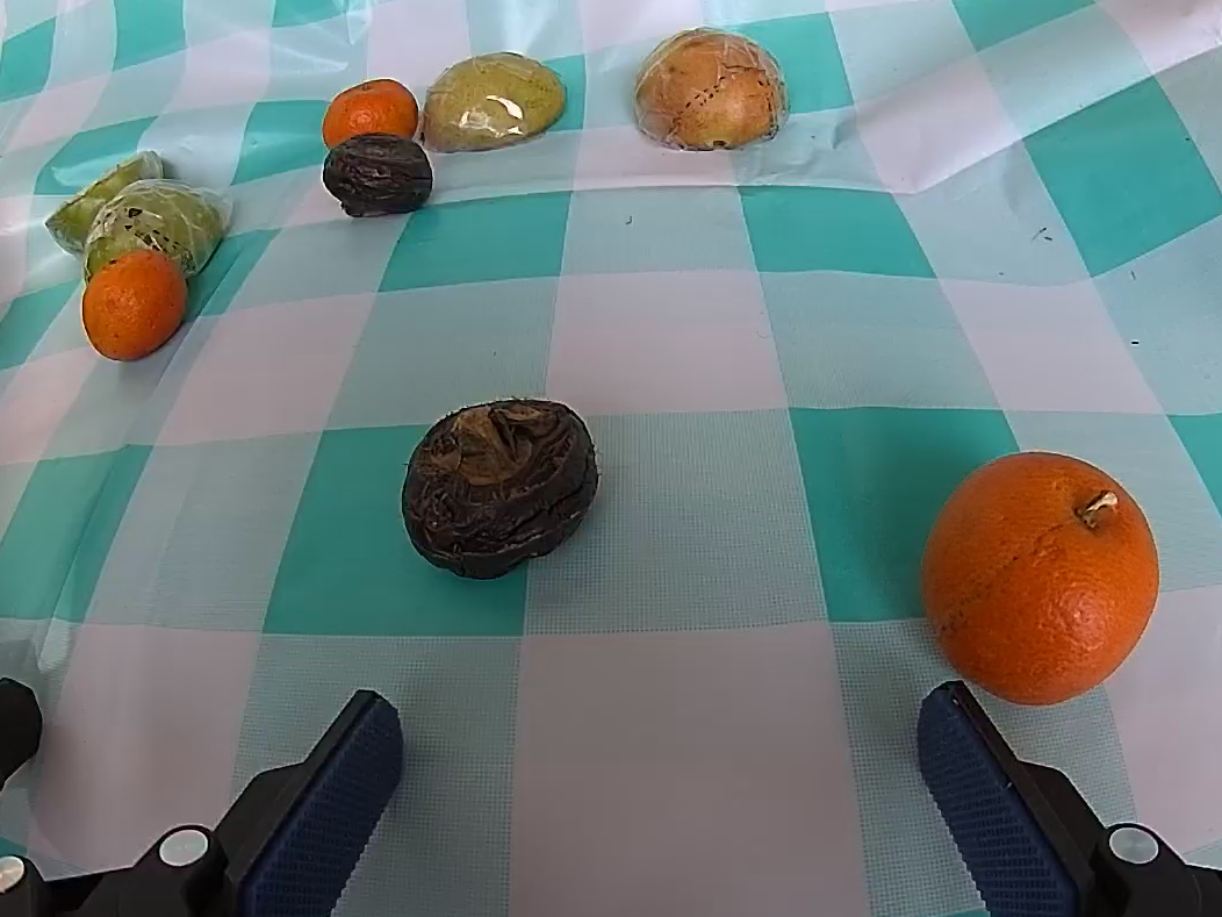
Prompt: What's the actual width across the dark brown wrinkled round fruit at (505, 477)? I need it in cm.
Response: 4 cm

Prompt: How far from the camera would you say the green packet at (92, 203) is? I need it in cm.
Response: 21 cm

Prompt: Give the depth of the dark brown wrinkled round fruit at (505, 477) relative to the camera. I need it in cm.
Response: 13 cm

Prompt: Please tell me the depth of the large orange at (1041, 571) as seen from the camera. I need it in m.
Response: 0.10 m

